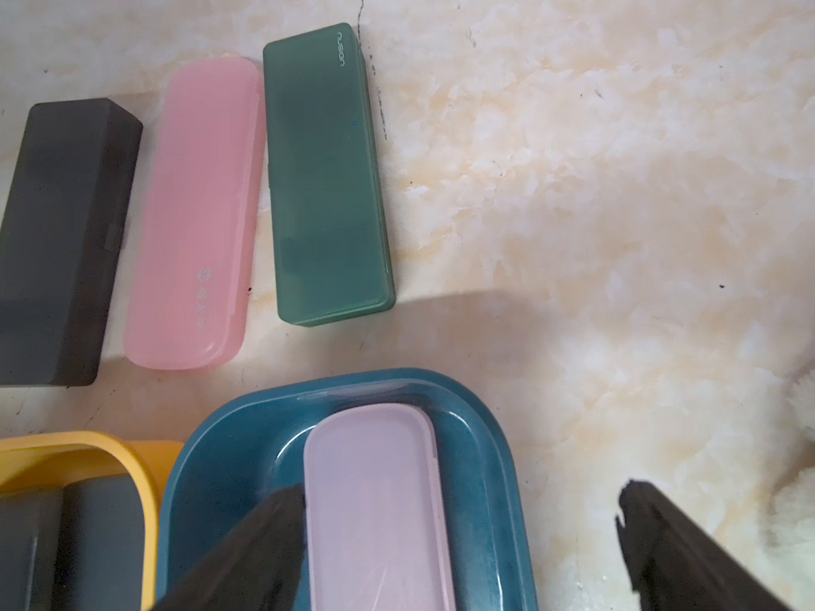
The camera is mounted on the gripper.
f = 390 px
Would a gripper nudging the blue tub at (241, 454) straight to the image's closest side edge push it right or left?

left

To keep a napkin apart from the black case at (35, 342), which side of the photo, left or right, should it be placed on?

right

